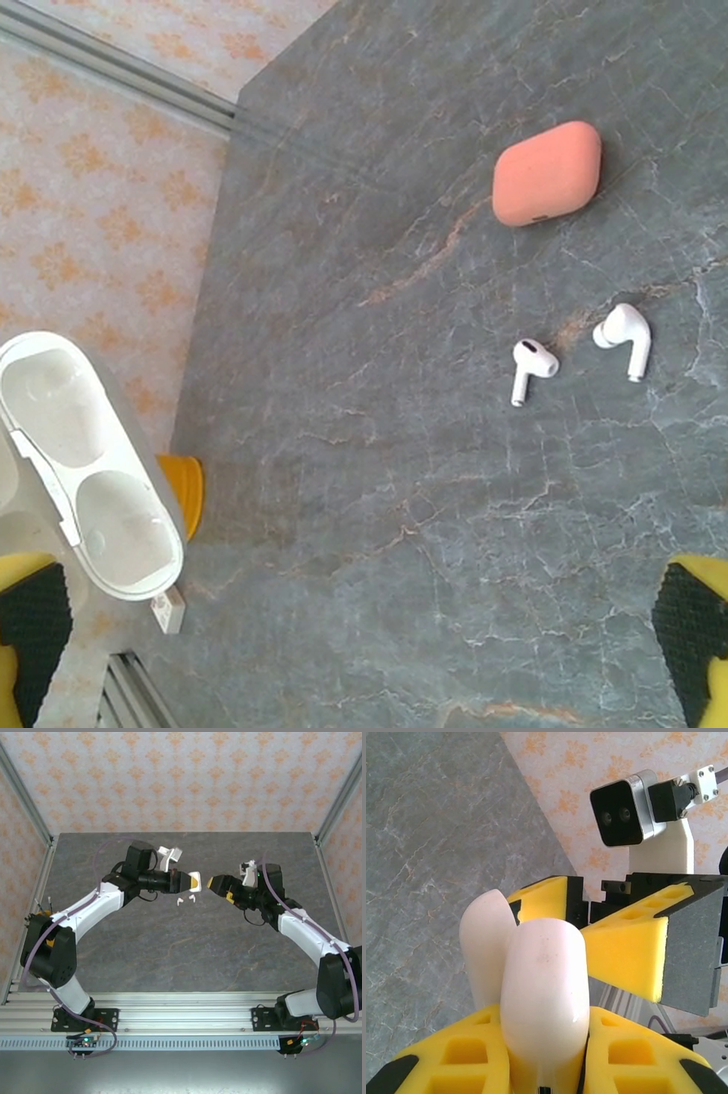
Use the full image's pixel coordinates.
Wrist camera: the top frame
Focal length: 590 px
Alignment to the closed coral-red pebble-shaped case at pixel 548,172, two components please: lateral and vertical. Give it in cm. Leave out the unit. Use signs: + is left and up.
-9.2, 2.8
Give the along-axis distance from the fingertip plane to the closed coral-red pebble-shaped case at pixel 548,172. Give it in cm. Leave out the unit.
23.0
